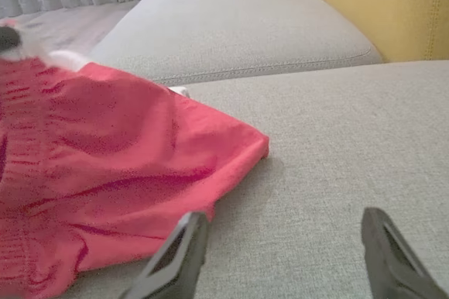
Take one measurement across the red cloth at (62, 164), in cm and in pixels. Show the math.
Real size ≈ 12.9 cm
Edges: (17, 295), (97, 64)
Size in the image = √((97 - 17)² + (295 - 64)²) = 244 px
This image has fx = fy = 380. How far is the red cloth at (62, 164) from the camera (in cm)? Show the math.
Distance from the camera = focal length × real size / size in the image = 380 × 12.9 / 244 = 20.1 cm
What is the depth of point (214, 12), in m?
0.82
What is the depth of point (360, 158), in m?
0.28
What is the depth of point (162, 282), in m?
0.08
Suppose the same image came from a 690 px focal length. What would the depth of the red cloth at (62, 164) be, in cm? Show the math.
Distance from the camera = focal length × real size / size in the image = 690 × 12.9 / 244 = 36.5 cm
